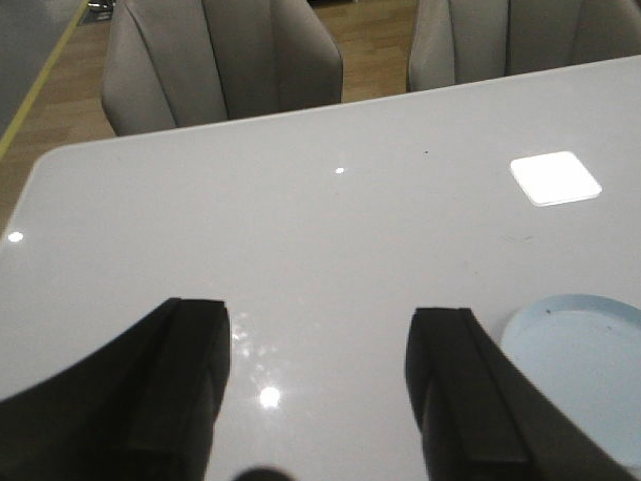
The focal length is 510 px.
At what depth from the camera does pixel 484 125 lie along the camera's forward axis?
0.82 metres

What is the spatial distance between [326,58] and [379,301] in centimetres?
63.8

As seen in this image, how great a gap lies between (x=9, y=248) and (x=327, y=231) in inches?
16.99

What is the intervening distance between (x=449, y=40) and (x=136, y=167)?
25.66 inches

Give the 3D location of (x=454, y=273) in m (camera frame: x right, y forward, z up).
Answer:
(0.159, 0.613, -0.039)

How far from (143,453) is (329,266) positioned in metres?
0.56

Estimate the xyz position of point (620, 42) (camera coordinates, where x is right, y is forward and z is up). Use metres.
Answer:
(0.588, 1.001, 0.388)

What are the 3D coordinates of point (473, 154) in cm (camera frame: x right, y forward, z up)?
(23.1, 77.2, 12.9)

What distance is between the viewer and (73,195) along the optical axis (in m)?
0.78

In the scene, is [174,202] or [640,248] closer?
[640,248]

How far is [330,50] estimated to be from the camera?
104.0cm

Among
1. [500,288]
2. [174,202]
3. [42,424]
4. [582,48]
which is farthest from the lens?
[582,48]

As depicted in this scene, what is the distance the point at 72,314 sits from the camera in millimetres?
615

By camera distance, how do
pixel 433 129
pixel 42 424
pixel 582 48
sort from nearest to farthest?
pixel 42 424 < pixel 433 129 < pixel 582 48

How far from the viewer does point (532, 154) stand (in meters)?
0.76

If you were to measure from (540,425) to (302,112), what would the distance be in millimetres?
861

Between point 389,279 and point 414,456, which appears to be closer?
point 414,456

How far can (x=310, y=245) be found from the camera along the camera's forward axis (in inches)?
26.22

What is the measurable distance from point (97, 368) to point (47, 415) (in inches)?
0.52

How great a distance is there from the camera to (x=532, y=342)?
0.54 metres

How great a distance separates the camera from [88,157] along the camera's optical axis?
84.9 centimetres

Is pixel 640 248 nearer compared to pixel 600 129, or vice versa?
pixel 640 248

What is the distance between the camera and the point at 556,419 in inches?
3.18
